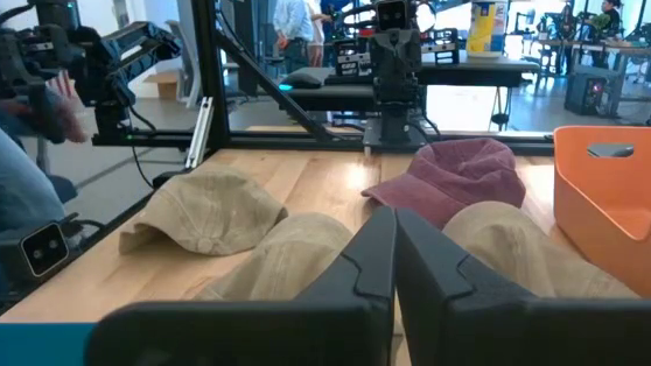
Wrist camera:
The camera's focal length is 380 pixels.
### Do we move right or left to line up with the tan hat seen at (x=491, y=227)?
In this image, the tan hat seen at (x=491, y=227) sits on the gripper's right.

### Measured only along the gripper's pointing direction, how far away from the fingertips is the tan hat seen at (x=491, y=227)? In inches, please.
The approach-axis offset between the TCP and the tan hat seen at (x=491, y=227) is 8.9 inches.

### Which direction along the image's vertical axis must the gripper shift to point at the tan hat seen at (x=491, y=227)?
In the wrist camera image, pointing straight at the tan hat seen at (x=491, y=227) requires the gripper to move down.

